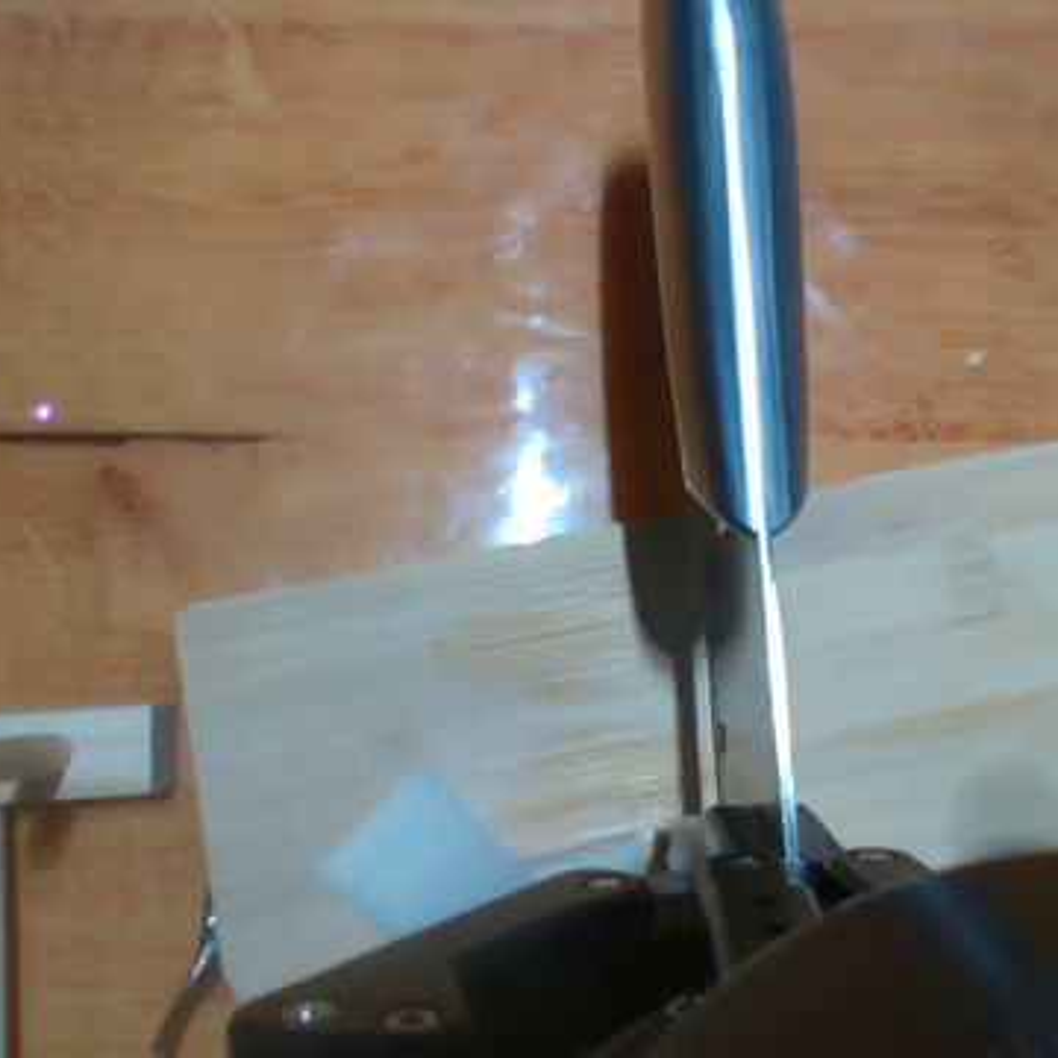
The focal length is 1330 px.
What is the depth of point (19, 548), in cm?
31.0
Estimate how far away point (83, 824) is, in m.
0.302
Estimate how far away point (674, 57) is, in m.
0.184
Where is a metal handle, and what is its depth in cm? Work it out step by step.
Location: (724, 142)
Edge pixels: (659, 269), (799, 262)
Apparent span = sqrt((799 - 659)^2 + (269 - 262)^2) = 140 px
Actual span ≈ 2.0 cm
Distance = focal length * actual span / apparent span = 1330 * 2.0 / 140 = 19.0 cm
